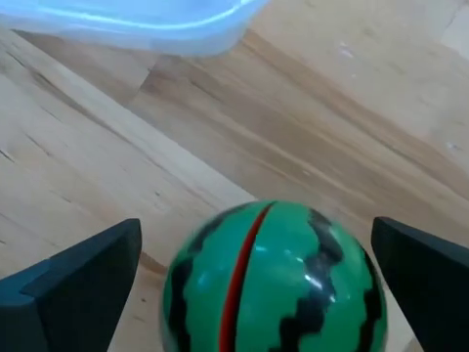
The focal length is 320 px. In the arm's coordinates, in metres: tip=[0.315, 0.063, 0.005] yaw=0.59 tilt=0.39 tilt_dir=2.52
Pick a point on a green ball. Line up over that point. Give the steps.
Green ball: at (274, 289)
Going straight down, the gripper lands at: (259, 231)
Gap right in the picture ≈ 0.006 m
Gap up in the picture ≈ -0.006 m
Picture right, in the arm's axes = (cos(yaw), sin(yaw)) = (cos(0.59), sin(0.59)) = (0.831, 0.556)
Picture up, in the arm's axes = (-sin(yaw), cos(yaw)) = (-0.556, 0.831)
Move = gap right * picture right + gap up * picture up = 0.006 * (0.831, 0.556) + (-0.006) * (-0.556, 0.831) = (0.008, -0.002) m
Goal = tip + move = (0.315, 0.063) + (0.008, -0.002) = (0.323, 0.061) m
Distance to move = sqrt(0.008^2 + (-0.002)^2) = 0.008 m
Already lined up (within 0.02 m)? 0.008 < 0.02, so yes
